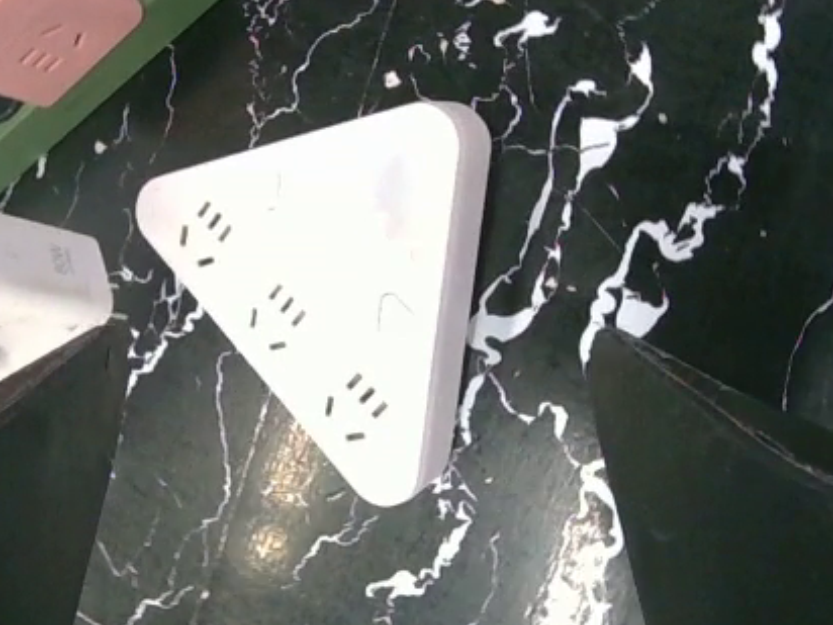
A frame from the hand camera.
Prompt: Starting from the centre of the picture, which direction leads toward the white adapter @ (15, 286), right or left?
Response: Left.

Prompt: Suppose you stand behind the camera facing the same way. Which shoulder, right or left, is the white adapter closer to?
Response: Left.

